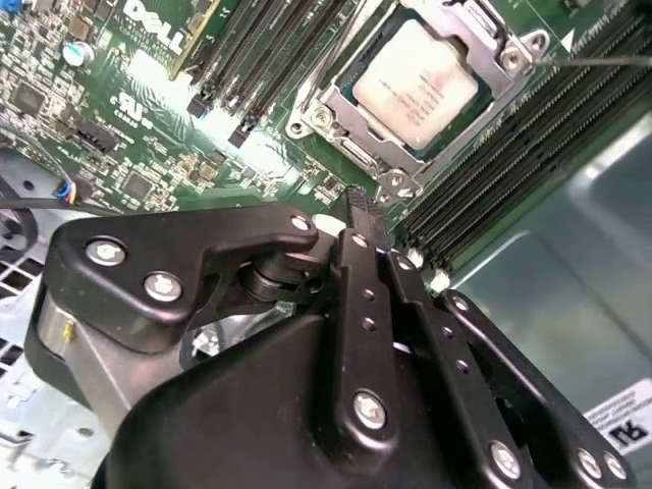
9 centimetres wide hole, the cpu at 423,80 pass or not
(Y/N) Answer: Y
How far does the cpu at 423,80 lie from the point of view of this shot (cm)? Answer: 17.0 centimetres
